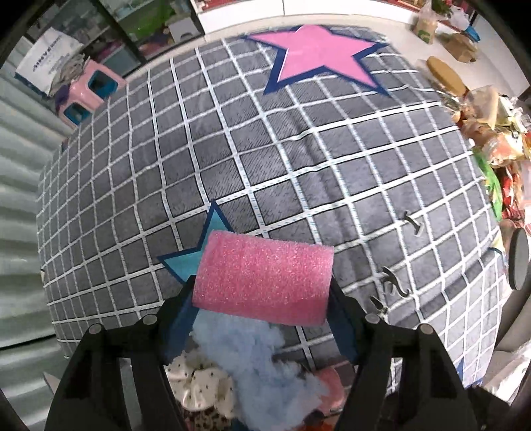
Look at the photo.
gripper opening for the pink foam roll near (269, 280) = 4.0 cm
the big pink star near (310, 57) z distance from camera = 18.1 cm
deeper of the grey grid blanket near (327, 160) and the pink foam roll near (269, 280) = the grey grid blanket
